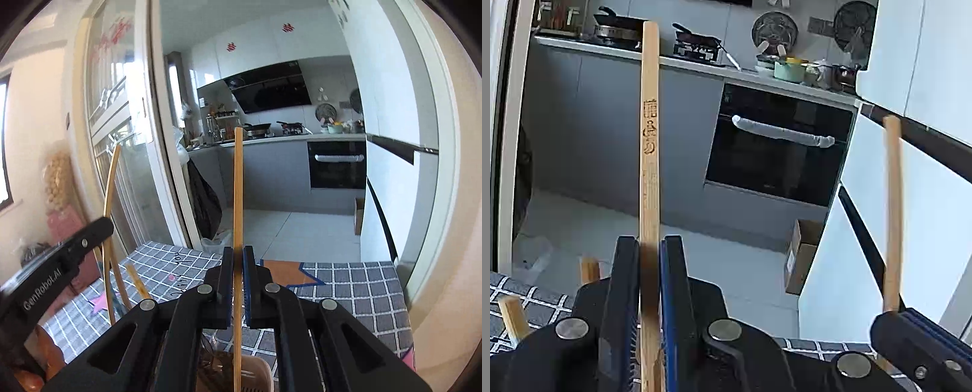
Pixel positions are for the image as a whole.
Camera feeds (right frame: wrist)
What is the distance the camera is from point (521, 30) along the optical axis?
1.311 ft

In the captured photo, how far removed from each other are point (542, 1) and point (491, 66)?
2.035 m

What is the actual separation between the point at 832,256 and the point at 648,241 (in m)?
1.173

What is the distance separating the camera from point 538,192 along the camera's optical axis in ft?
6.301

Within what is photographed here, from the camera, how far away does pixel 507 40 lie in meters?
0.384

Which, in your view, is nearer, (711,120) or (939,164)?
(939,164)

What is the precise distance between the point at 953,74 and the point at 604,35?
1.746 m

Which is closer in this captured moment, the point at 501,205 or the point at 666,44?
the point at 501,205

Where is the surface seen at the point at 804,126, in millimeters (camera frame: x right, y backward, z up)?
(329, -1789, 299)

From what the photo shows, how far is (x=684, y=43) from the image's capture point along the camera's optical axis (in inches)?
76.06

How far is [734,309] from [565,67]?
132.2cm

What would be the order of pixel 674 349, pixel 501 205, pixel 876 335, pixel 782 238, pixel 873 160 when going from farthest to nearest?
pixel 782 238, pixel 873 160, pixel 501 205, pixel 876 335, pixel 674 349

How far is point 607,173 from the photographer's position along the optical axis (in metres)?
1.916

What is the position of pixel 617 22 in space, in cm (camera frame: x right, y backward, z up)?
(-54.5, -185.6, 85.2)

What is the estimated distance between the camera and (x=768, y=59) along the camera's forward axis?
2.097 meters

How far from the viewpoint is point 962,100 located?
1.926 ft

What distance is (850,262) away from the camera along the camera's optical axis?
103.6 cm
